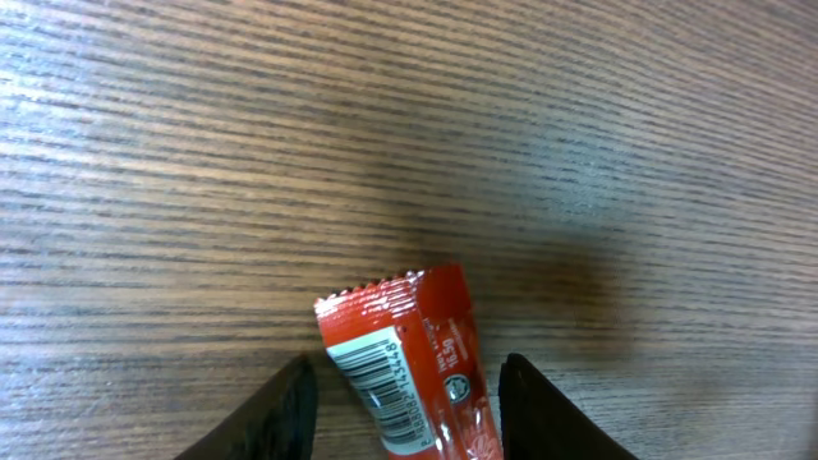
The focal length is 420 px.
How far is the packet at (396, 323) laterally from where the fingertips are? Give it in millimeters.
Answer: left 2
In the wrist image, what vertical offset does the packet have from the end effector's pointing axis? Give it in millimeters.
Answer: up 15
